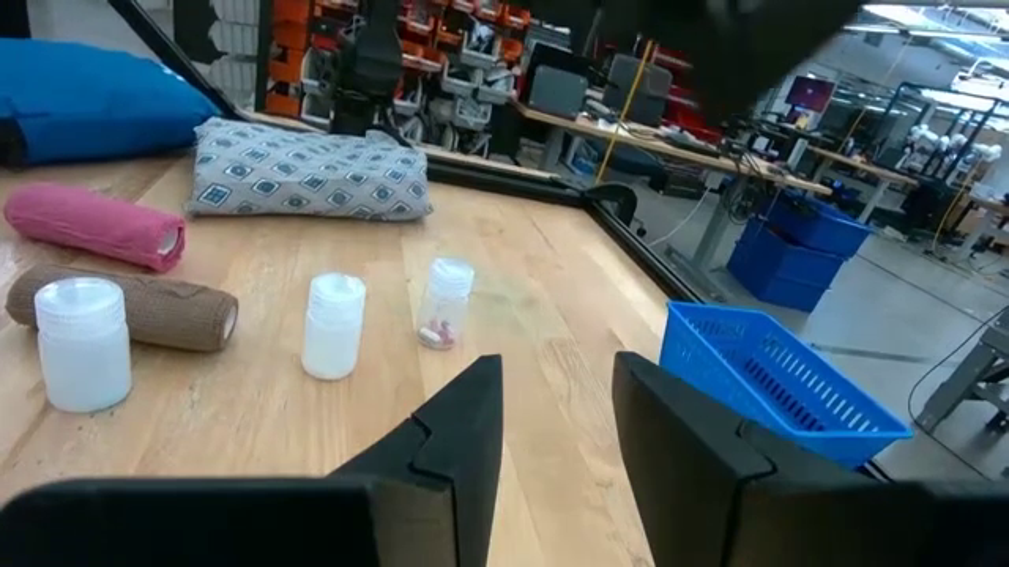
Please report the distance between the lens and the white vial at (79,304). (in m) Format: JSON
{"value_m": 0.234}

What's the depth of the small blue basket at (727,333) in this frame (m)? Format: JSON
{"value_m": 0.453}

length the white vial at (79,304) please
(in m) Format: JSON
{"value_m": 0.068}

